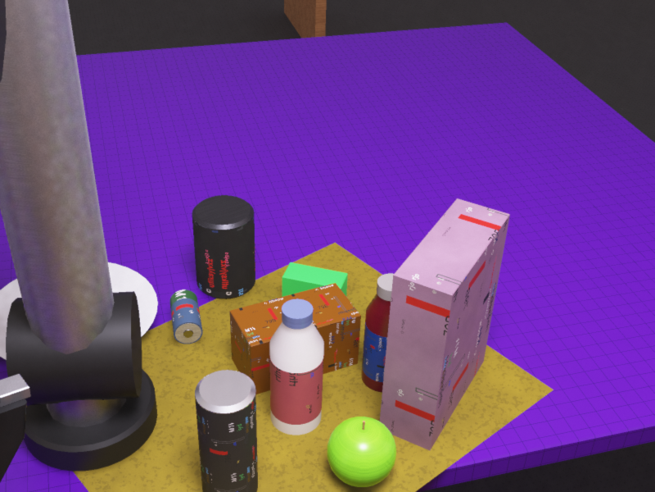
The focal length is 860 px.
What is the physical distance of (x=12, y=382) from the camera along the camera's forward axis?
400 millimetres

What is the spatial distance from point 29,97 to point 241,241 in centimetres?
42.6

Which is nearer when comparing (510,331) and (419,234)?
(510,331)

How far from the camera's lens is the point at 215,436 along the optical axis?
2.461ft

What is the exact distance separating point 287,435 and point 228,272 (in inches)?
9.34

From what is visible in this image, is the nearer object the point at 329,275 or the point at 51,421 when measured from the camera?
the point at 51,421

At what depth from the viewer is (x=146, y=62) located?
5.427ft

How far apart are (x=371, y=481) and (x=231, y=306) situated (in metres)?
0.33

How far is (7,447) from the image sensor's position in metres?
0.40

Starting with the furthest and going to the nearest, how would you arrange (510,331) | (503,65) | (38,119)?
(503,65) → (510,331) → (38,119)

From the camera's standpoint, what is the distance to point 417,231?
3.952 feet

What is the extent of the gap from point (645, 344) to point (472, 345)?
253 mm

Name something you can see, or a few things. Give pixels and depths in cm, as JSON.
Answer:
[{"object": "can", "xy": [227, 432], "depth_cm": 74.6}, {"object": "box", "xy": [440, 321], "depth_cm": 78.2}, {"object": "battery", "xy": [186, 316], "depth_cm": 98.6}]

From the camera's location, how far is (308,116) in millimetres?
1486

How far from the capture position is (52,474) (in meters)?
0.84

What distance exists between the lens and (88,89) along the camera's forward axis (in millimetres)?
1548

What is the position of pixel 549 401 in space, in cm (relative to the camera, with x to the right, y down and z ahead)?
(24.2, 16.9, 93.9)

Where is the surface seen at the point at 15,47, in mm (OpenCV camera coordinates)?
(-218, -138, 600)
